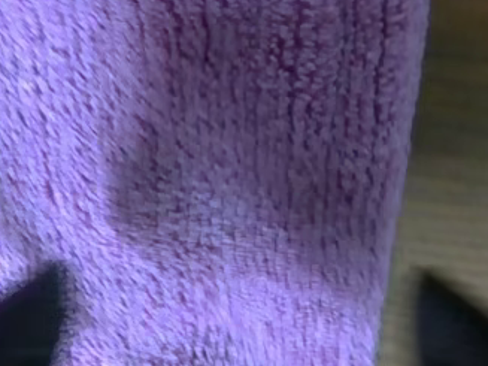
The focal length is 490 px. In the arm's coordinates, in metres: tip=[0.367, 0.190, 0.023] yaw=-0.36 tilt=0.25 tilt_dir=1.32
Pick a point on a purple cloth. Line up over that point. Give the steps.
Purple cloth: pixel (93, 61)
Going straight down, the gripper lands at: (237, 256)
Error right in the picture ≈ -0.032 m
Error up in the picture ≈ 0.046 m
Picture right, in the arm's axes = (cos(yaw), sin(yaw)) = (cos(-0.36), sin(-0.36)) = (0.936, -0.352)
Picture up, in the arm's axes = (-sin(yaw), cos(yaw)) = (0.352, 0.936)
Move = error right × picture right + error up × picture up = -0.032 × (0.936, -0.352) + 0.046 × (0.352, 0.936) = (-0.014, 0.054) m
New position = tip + move = (0.367, 0.190) + (-0.014, 0.054) = (0.353, 0.244) m
Length of the move = √((-0.014)² + 0.054²) = 0.056 m
Lined up before moving (within 0.02 m)? 0.056 ≥ 0.02, so no
